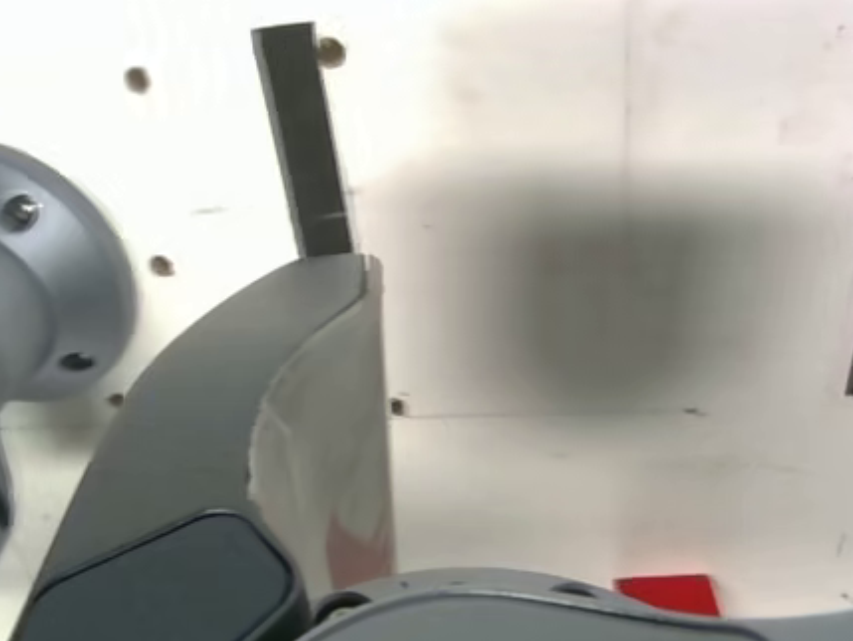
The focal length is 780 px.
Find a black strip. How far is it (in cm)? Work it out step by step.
Location: (283, 46)
Opposite edges: (278, 145), (331, 136)
Span in the image = √((331 - 278)² + (145 - 136)²) = 54 px
Real span ≈ 1.8 cm
Distance from the camera = focal length × real span / span in the image = 780 × 1.8 / 54 = 26.0 cm
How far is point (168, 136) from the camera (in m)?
0.257
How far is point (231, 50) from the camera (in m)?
0.240
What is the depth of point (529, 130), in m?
0.242
